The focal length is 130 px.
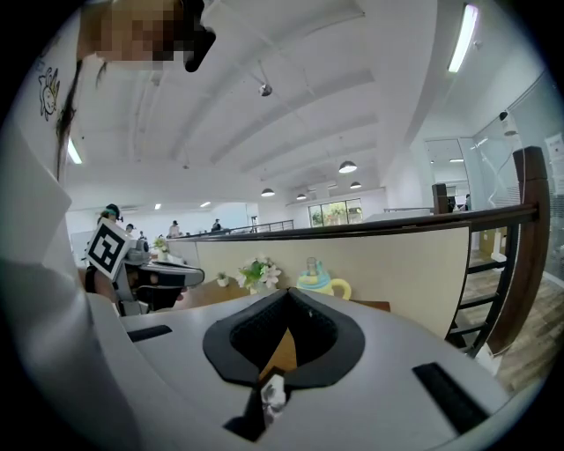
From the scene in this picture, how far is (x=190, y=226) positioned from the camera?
4453mm

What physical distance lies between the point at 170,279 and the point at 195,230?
18.337 ft

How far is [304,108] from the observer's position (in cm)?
246.8

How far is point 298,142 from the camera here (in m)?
3.699

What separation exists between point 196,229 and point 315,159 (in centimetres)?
528.0

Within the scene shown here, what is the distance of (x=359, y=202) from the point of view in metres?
4.975

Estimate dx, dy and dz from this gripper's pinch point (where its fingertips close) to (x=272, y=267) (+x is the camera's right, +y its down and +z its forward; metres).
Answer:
(-0.060, 0.132, 0.437)

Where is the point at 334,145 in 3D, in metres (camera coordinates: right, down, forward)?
(1.487, -2.534, 3.854)

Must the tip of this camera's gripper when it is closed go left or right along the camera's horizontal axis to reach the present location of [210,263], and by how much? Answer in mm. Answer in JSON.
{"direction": "left", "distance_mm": 662}

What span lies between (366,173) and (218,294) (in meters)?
6.000

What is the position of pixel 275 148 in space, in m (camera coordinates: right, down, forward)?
(-0.425, -2.403, 3.915)

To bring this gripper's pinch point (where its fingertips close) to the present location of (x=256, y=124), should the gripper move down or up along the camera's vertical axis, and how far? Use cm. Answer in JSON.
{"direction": "up", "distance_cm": 252.4}

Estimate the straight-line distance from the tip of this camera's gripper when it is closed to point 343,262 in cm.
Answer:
41.8

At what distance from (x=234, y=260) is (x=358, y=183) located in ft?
18.410

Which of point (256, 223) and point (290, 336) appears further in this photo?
point (256, 223)

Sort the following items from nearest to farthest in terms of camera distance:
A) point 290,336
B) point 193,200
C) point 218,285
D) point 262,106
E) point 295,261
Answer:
point 290,336 → point 295,261 → point 218,285 → point 262,106 → point 193,200

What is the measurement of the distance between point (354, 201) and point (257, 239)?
17.447 feet

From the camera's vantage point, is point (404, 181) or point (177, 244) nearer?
point (177, 244)

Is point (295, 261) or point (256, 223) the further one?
point (256, 223)

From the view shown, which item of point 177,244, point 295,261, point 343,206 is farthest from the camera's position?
point 343,206

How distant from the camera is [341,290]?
45.3 centimetres

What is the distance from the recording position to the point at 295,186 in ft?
20.187

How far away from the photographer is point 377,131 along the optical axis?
293.9 centimetres

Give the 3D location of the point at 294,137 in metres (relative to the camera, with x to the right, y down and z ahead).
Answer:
(0.177, -2.504, 3.495)

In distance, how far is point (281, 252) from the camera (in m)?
0.600

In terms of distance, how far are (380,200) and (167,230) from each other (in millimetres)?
8024

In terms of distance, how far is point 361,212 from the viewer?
16.046 ft
